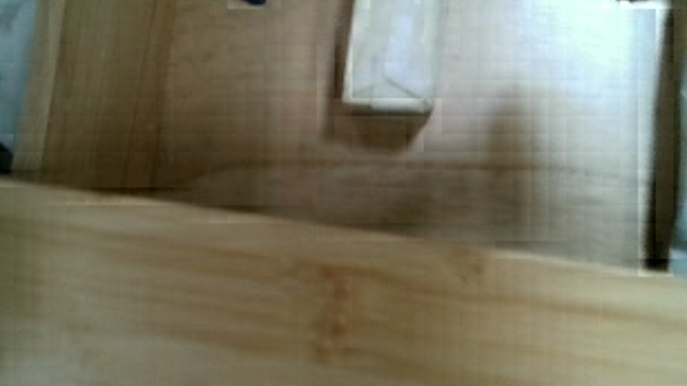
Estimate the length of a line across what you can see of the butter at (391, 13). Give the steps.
True size ≈ 2.8 cm
Edges: (353, 9), (437, 18)
Size in the image = √((437 − 353)² + (18 − 9)²) = 84 px
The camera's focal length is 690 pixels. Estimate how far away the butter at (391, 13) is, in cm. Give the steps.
Depth = focal length × true size ÷ size in the image = 690 × 2.8 ÷ 84 = 23.0 cm
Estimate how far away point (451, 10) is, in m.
0.258
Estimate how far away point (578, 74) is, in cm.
25.0
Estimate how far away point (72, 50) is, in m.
0.195
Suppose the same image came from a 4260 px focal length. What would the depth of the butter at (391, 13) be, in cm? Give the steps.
Depth = focal length × true size ÷ size in the image = 4260 × 2.8 ÷ 84 = 142.0 cm
